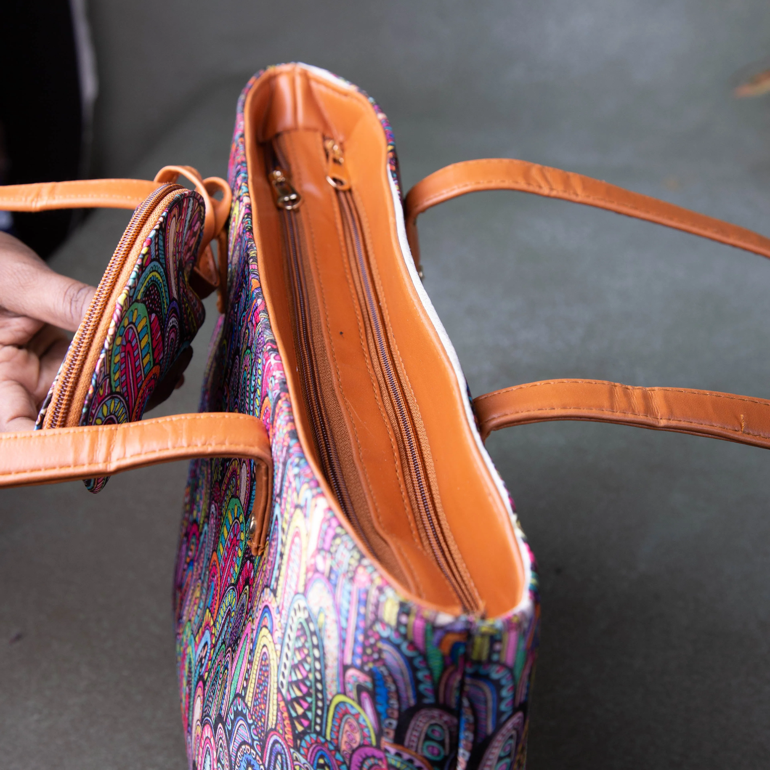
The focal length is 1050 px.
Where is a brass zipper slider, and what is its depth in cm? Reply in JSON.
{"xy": [336, 165], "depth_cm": 58.1}
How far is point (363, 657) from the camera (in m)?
0.372
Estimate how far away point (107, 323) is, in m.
0.430
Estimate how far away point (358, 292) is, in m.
0.528
